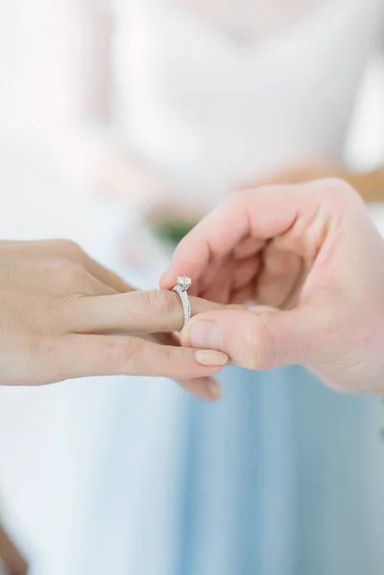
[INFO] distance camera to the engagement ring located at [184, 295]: 0.406 meters
